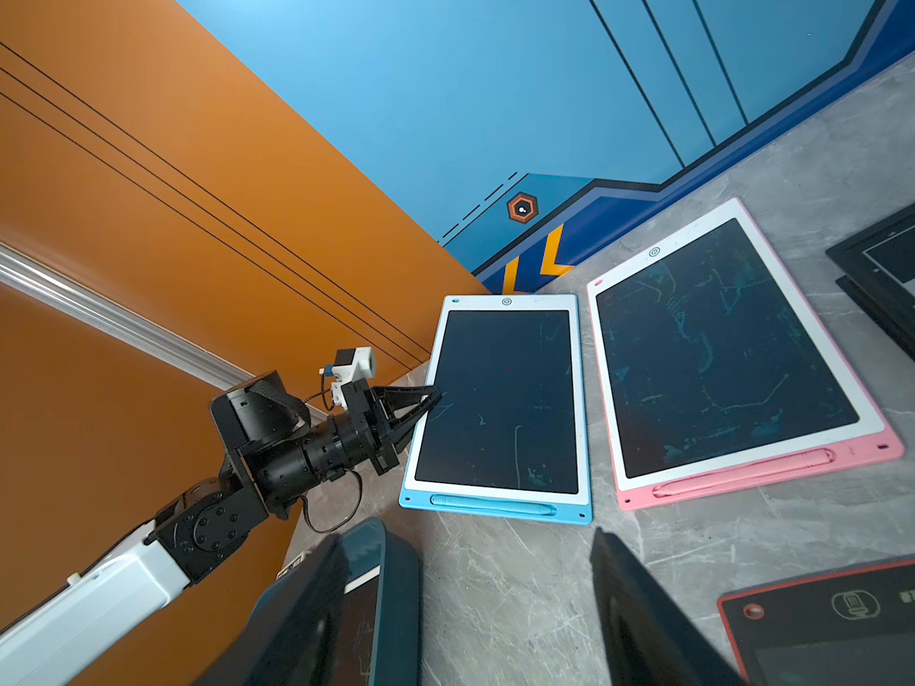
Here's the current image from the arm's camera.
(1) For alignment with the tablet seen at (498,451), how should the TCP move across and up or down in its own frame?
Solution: 2.8 centimetres to the right, 20.0 centimetres down
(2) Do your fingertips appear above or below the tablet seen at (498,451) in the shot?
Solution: below
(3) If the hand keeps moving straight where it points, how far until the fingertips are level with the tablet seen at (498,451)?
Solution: 25.6 centimetres
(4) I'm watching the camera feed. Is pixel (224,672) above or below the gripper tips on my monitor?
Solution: below
